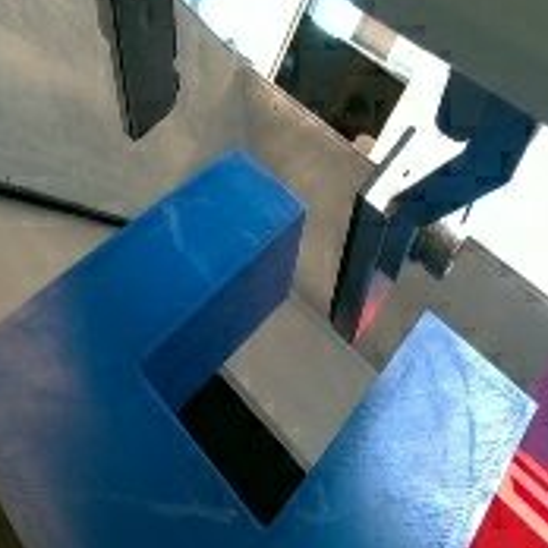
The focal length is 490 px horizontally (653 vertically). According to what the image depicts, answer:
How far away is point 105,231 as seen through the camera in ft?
1.129

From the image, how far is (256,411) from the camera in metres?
0.144

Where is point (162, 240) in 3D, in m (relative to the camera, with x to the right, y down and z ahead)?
(-0.030, -0.007, 0.131)

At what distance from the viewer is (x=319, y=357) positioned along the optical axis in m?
0.452

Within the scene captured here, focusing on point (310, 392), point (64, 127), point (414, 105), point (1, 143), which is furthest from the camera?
point (414, 105)

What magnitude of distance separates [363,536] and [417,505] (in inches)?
0.52

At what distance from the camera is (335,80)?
2.327 meters

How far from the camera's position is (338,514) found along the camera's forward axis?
0.098 meters

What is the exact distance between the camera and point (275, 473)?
5.44 inches

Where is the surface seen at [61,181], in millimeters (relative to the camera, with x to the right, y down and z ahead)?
(-141, -47, 313)

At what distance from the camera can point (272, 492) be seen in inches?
5.45

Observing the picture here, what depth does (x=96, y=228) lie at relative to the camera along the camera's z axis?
1.104 feet

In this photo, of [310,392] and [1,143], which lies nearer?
[1,143]

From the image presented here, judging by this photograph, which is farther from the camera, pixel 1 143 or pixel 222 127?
pixel 222 127

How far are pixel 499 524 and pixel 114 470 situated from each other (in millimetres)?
197

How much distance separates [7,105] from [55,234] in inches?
2.59

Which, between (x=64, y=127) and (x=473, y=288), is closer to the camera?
(x=64, y=127)

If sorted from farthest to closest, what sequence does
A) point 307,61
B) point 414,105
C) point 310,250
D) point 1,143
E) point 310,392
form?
point 307,61, point 414,105, point 310,250, point 310,392, point 1,143

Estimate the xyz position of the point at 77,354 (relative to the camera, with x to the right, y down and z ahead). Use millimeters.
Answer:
(-45, 14, 108)

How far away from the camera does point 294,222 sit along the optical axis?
14.6 centimetres

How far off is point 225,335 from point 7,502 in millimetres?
67

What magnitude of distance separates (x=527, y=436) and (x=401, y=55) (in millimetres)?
1950

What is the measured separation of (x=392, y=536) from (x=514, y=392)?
0.046m
